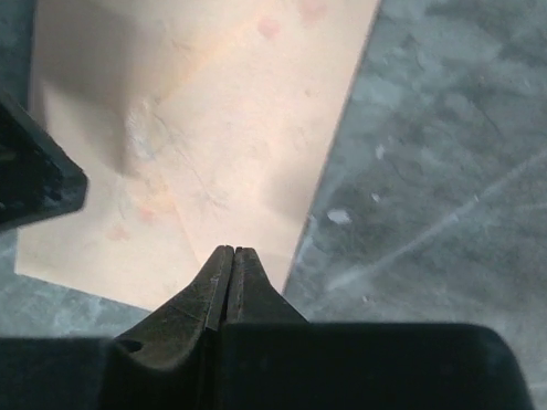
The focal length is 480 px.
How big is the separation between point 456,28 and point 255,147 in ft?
0.254

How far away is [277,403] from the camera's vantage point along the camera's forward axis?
31 millimetres

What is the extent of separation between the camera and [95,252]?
0.649ft

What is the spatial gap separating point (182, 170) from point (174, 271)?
45 millimetres

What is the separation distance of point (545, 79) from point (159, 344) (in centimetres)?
15.1

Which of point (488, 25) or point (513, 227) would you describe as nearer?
point (488, 25)

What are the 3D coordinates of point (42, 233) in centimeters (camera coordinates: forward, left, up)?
(19.7, 9.7, -1.2)

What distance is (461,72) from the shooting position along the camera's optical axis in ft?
0.527

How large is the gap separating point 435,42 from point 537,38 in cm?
3.2

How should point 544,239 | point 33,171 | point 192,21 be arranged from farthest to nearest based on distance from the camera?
1. point 544,239
2. point 192,21
3. point 33,171

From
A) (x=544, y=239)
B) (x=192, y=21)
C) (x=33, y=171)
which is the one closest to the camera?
(x=33, y=171)

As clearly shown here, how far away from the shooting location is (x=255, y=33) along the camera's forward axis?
160mm

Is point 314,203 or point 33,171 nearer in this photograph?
point 33,171

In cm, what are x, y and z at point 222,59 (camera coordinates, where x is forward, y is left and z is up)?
(16.4, 1.8, 5.0)

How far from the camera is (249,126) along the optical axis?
172 millimetres

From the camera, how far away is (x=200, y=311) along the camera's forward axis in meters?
0.091

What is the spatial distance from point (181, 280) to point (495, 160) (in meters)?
0.129

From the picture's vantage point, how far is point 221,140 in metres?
0.175

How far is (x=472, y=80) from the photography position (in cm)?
16.1

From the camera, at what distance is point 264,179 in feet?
0.588

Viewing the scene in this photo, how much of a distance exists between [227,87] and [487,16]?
88 mm

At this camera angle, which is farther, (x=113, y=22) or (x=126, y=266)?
(x=126, y=266)

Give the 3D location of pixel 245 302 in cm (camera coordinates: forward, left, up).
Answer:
(9.6, 0.6, -1.9)
